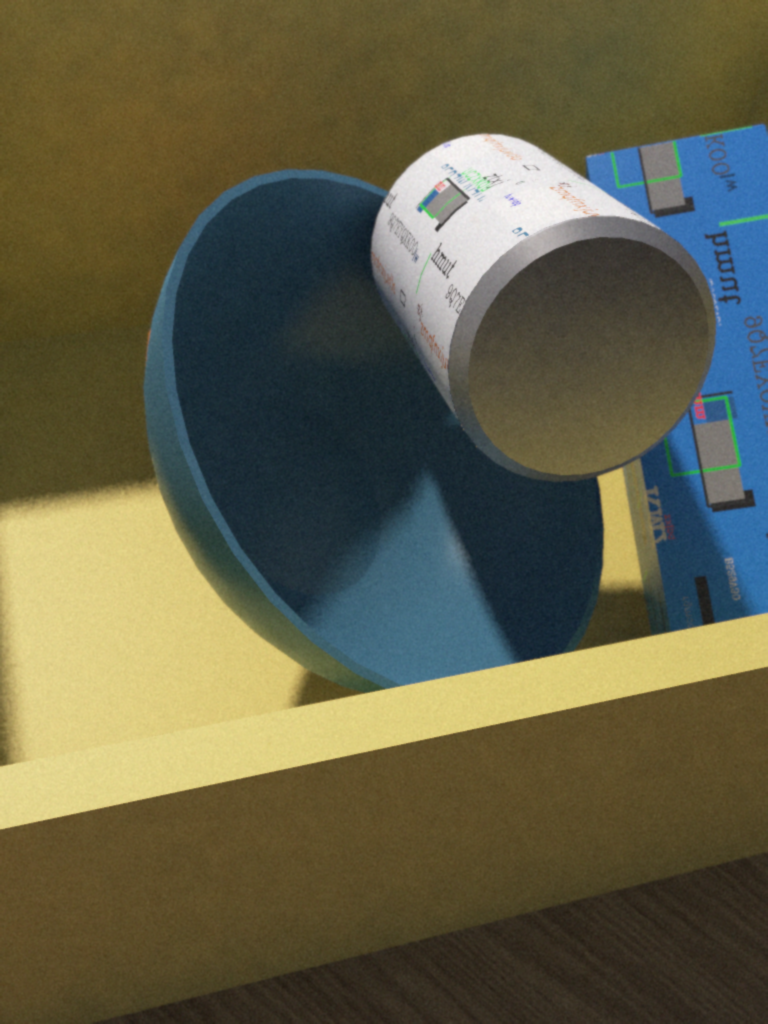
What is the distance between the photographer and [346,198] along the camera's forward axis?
38.7 cm

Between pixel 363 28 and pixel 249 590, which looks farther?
pixel 363 28

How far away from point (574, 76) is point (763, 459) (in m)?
0.191

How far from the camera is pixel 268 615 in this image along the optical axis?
1.002 feet

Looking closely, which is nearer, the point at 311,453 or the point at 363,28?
the point at 311,453

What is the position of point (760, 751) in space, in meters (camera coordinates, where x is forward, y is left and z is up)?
(0.322, -0.102, -0.065)

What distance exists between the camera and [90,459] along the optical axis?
1.601 ft

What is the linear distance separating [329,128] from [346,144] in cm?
1.1

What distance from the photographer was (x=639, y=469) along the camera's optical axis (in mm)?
405

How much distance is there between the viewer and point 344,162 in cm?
48.8

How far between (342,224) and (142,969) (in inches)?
9.40

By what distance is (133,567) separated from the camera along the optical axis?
1.511 feet

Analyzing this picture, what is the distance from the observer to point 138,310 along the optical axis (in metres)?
0.525

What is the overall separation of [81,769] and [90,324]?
32.3 centimetres

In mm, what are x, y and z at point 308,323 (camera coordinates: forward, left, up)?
(413, 26, 65)

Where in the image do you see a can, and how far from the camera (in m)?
(542,307), 0.300 m

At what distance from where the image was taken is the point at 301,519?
15.54 inches

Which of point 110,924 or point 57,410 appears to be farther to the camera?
point 57,410
